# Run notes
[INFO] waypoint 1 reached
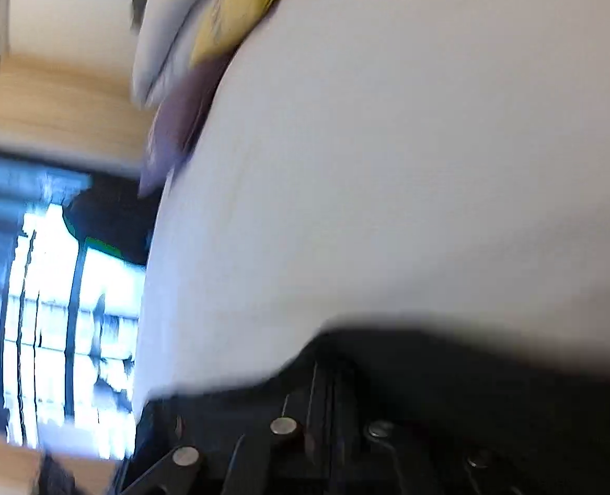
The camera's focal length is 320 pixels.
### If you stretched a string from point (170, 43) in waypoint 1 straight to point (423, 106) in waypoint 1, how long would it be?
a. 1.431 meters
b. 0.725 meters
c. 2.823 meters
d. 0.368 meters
a.

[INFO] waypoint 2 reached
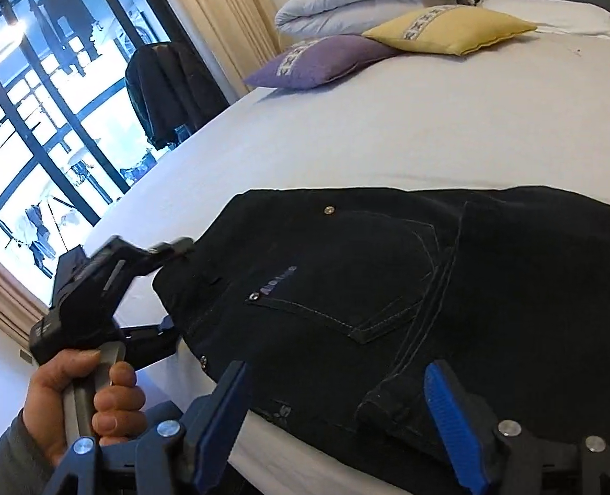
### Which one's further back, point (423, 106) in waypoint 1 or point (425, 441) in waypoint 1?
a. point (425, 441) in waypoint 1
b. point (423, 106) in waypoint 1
b.

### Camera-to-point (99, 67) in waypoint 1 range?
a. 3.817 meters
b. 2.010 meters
b.

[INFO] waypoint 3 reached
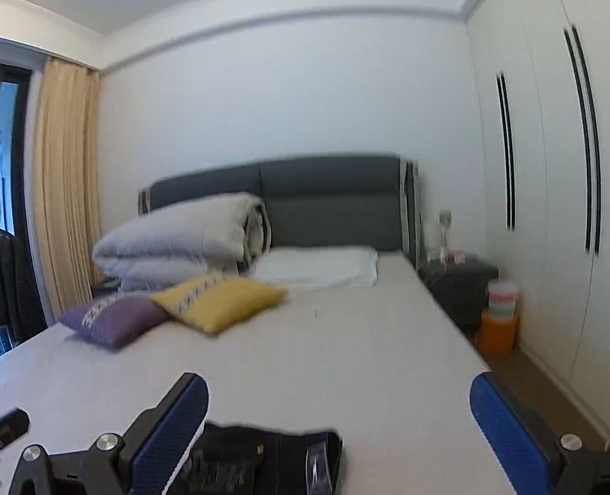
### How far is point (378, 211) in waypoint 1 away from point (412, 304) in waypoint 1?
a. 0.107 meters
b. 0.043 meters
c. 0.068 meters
b.

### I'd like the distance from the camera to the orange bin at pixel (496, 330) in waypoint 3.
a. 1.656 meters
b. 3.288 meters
a.

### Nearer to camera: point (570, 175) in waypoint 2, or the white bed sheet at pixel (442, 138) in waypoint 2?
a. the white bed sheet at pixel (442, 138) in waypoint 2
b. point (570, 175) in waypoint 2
b.

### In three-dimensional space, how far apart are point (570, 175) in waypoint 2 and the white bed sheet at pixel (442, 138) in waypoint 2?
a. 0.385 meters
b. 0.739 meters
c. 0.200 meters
c.

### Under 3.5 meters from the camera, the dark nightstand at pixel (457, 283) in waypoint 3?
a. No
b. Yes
b.

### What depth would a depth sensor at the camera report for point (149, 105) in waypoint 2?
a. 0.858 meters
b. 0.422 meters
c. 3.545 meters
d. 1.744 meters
d.

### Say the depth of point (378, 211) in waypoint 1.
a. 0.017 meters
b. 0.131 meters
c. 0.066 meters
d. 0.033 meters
b.

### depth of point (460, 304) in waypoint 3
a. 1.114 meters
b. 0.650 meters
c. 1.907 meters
c.

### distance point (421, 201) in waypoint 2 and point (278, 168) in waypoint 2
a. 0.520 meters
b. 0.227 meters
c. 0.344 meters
c.

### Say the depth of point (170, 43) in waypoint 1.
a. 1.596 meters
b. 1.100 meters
b.

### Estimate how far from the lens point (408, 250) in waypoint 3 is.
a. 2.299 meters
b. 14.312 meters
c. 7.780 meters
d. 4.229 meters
a.

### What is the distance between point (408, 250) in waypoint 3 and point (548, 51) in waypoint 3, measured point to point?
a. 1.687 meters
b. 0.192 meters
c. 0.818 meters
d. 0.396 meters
a.

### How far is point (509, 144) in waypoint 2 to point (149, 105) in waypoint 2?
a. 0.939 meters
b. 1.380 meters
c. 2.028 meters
c.

